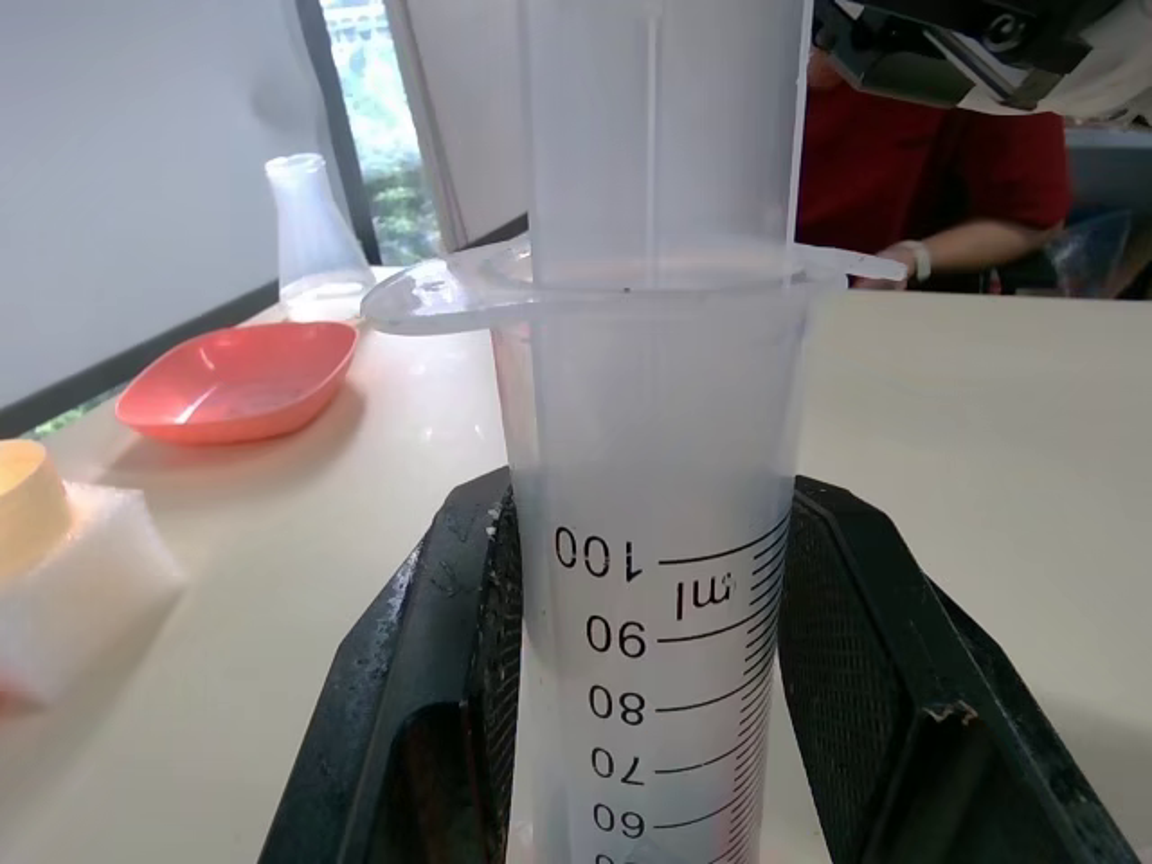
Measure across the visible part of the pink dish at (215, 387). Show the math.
True span ≈ 15.5 cm
Endpoints: (119, 399), (346, 372)
Span in the image = sqrt((346 - 119)^2 + (399 - 372)^2) = 229 px
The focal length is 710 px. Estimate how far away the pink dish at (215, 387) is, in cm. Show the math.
Distance = focal length * true span / span in the image = 710 * 15.5 / 229 = 48.1 cm
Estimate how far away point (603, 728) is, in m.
0.084
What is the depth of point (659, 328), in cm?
6.6
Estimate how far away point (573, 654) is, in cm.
8.2
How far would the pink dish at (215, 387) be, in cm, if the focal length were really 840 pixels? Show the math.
Distance = focal length * true span / span in the image = 840 * 15.5 / 229 = 56.9 cm
